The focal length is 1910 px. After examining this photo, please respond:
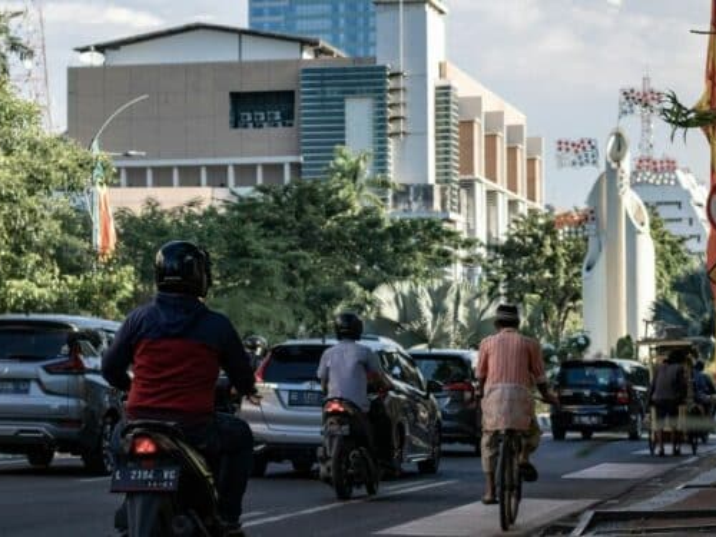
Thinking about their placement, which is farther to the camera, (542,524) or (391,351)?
(391,351)

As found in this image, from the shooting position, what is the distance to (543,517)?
15.1m

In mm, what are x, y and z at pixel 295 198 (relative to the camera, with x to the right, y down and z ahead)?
(-2314, -2609, 71243)

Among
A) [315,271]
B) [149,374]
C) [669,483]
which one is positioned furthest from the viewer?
[315,271]

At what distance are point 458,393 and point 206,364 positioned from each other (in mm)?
21257

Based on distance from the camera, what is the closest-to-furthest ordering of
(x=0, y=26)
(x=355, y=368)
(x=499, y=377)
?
1. (x=499, y=377)
2. (x=355, y=368)
3. (x=0, y=26)

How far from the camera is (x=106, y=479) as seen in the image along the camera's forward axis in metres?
19.9

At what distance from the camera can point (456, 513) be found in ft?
50.4

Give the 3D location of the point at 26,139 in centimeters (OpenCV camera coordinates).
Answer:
(-587, -228, 3409)

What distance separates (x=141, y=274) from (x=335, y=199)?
10564mm

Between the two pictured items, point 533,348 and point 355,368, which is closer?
point 533,348

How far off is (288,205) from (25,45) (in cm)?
3795

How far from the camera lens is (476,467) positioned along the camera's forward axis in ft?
81.0

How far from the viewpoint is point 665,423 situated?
2.10 m

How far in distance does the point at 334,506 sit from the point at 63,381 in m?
5.35

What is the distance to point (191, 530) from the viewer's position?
723cm

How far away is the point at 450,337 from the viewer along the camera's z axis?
56.9 meters

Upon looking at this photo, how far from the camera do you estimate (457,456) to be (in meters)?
29.1

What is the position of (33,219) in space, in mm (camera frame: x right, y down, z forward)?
(-5778, -868, 34308)

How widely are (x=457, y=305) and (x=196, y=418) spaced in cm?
4986

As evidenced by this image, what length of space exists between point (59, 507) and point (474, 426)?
13557 millimetres

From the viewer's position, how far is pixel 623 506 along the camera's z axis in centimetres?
1576

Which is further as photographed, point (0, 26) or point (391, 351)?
point (0, 26)
